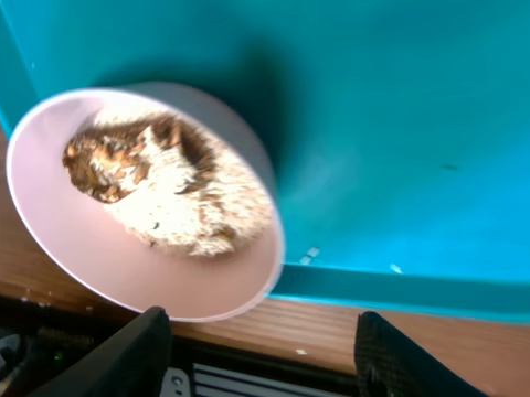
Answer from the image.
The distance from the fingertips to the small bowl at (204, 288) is 9.8cm.
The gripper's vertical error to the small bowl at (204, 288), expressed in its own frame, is 5.2cm down.
